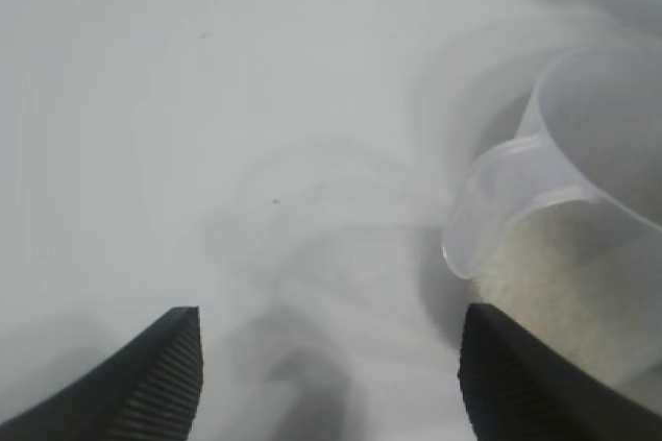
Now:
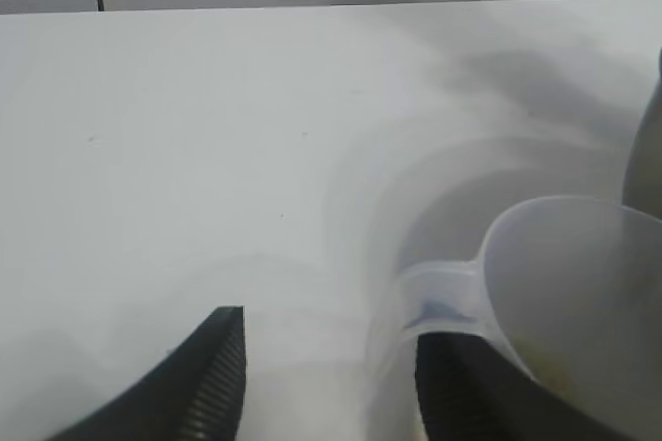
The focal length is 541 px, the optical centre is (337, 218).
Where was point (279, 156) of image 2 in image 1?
[354, 72]
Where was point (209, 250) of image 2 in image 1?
[291, 146]
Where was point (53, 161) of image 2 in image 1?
[159, 71]
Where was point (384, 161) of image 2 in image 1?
[452, 78]
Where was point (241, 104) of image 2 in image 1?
[319, 27]
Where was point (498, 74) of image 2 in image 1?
[575, 0]
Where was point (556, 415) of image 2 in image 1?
on the gripper
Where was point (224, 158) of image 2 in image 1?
[304, 73]
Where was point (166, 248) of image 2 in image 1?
[255, 143]
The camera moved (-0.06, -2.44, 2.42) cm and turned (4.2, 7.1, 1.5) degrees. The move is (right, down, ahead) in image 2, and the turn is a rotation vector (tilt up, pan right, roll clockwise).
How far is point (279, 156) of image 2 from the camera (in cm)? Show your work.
Match in image 1: (354, 72)
Lens distortion: small
Without the rotation = (354, 72) rotated by (-4.2, -7.1, -1.5) degrees = (284, 114)
Disparity in y = 114 − 156 = -42 px
Pixels from centre = 114 − 218 = -104 px
Depth = (focal length × move down − pixels from centre × move ahead) ÷ disparity = (541 × (-2.44) − (-104) × 2.42) ÷ (-42) = (-1320.04 − (-251.68)) ÷ (-42) = -1068.36 ÷ (-42) = 25.4 cm
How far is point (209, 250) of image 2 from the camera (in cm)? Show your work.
Match in image 1: (291, 146)
Lens distortion: small
Without the rotation = (291, 146) rotated by (-4.2, -7.1, -1.5) degrees = (222, 187)
Disparity in y = 187 − 250 = -63 px
Pixels from centre = 187 − 218 = -31 px
Depth = (focal length × move down − pixels from centre × move ahead) ÷ disparity = (541 × (-2.44) − (-31) × 2.42) ÷ (-63) = (-1320.04 − (-75.02)) ÷ (-63) = -1245.02 ÷ (-63) = 19.8 cm
